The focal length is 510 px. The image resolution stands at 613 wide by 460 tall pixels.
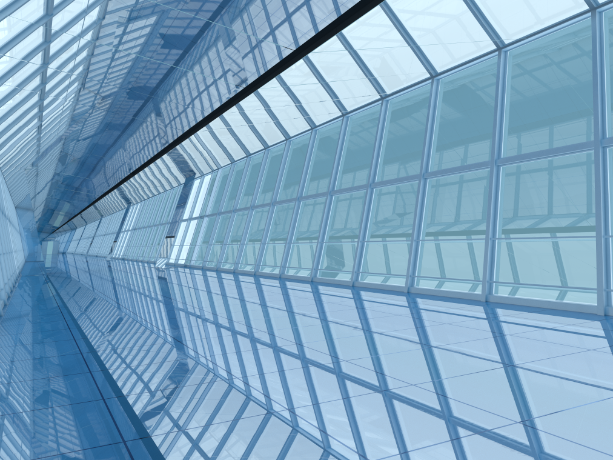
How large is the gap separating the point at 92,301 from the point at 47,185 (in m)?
18.2

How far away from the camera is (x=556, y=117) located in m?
54.7

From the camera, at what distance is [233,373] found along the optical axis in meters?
4.84

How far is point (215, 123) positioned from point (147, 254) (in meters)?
45.8

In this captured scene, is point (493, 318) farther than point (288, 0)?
Yes

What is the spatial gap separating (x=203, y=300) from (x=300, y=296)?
183 centimetres

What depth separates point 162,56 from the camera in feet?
25.1

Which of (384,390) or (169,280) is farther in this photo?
(169,280)

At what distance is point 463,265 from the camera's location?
161ft

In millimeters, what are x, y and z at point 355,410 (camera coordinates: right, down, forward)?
(313, 1081, 3755)

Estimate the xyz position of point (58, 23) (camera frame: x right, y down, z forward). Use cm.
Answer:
(-362, -289, 693)

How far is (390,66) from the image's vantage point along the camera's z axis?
356 inches

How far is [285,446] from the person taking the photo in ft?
10.5

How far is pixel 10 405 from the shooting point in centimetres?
416

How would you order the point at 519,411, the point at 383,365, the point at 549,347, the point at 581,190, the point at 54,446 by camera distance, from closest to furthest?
the point at 54,446
the point at 519,411
the point at 383,365
the point at 549,347
the point at 581,190

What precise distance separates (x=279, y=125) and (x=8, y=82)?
22.1 feet

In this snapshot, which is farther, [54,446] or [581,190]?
[581,190]

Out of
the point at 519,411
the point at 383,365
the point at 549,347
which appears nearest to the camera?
the point at 519,411

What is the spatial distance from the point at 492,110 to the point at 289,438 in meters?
54.7

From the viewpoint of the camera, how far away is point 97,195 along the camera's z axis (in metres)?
29.0

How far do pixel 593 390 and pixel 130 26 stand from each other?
6.43 m

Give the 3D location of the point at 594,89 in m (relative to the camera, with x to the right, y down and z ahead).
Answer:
(4.40, -2.07, 7.57)

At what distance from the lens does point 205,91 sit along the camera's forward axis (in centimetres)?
904
